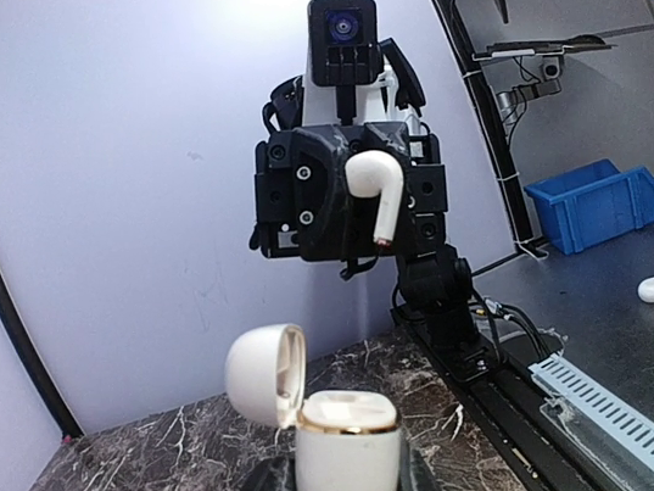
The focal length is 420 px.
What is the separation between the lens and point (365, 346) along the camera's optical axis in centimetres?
65.6

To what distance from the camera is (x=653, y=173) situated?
37.26 inches

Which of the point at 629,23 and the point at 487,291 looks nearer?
the point at 487,291

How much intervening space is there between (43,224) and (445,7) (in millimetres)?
851

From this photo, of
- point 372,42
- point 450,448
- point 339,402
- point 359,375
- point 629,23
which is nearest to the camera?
point 339,402

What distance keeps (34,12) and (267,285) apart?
728 millimetres

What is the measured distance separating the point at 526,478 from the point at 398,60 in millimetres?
483

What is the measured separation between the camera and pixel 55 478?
0.529m

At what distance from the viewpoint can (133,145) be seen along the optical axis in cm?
66.9

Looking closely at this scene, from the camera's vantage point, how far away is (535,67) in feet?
2.463

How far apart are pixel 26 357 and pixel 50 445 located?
0.186 m

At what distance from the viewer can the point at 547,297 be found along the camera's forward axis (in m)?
0.556

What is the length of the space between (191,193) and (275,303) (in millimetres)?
244

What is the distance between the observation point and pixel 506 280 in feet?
2.198

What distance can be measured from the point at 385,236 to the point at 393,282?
63.1 centimetres

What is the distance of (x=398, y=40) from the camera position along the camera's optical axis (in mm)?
675

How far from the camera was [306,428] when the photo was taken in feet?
0.246

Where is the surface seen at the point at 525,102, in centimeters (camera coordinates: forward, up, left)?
(67.8, 26.2, -36.3)

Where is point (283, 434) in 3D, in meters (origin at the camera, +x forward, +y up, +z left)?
(0.496, -0.241, 0.057)

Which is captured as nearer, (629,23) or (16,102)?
(16,102)

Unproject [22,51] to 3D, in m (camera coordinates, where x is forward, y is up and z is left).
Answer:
(0.613, 0.382, 0.604)

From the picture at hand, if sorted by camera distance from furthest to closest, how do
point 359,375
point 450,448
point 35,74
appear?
point 35,74 > point 359,375 > point 450,448

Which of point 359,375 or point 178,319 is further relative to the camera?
point 178,319
